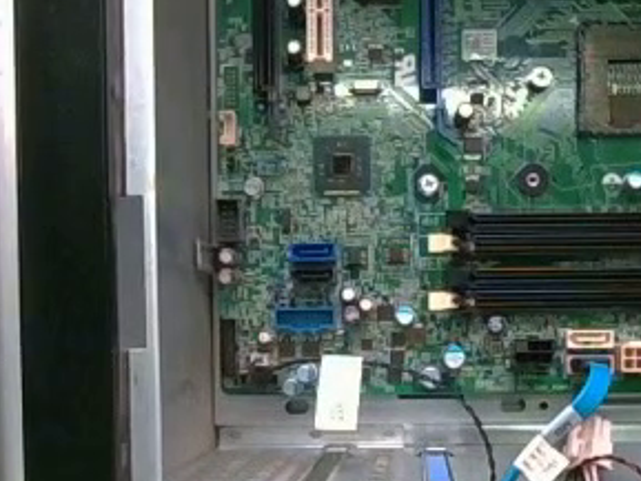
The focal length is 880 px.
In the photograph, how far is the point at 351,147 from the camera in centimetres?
33.6

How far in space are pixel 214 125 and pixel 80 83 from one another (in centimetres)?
15.7

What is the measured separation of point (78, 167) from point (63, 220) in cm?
1.1

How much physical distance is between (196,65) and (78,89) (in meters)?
0.15

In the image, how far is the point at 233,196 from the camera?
1.112 feet

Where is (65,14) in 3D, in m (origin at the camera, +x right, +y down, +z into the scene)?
(-0.051, -0.045, 0.188)

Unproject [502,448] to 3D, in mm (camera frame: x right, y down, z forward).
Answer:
(70, 80, 328)

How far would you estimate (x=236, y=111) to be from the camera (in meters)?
0.34

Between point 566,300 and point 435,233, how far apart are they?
2.17 inches

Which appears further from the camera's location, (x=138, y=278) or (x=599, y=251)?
(x=599, y=251)

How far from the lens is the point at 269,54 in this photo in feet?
1.10

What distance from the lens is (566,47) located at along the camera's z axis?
332mm

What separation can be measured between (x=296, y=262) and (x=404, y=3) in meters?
0.10

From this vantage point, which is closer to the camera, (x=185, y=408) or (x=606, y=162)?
(x=185, y=408)

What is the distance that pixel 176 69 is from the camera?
30.8 cm

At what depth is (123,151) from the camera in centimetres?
18.9

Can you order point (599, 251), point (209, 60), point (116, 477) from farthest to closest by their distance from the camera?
point (209, 60) → point (599, 251) → point (116, 477)

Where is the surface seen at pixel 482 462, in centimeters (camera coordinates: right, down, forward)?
(6.2, 8.5, 32.6)

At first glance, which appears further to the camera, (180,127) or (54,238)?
(180,127)

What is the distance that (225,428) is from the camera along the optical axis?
0.34m

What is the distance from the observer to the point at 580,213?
1.047ft

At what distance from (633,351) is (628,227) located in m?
0.05

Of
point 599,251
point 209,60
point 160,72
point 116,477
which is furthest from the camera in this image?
point 209,60
